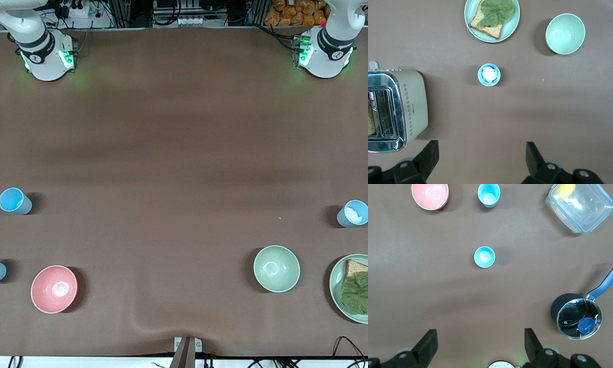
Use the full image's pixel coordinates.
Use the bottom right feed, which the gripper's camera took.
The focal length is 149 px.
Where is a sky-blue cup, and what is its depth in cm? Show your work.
Position in the image: (484, 256)
Edges: (477, 249), (492, 264)
Apparent size = √((492 - 477)² + (264 - 249)²) = 21 px
Real size ≈ 8.3 cm
Depth = focal length × real size / apparent size = 149 × 8.3 / 21 = 58.9 cm
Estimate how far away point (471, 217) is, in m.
0.59
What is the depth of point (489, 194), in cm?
54.5
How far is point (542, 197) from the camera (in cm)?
56.4
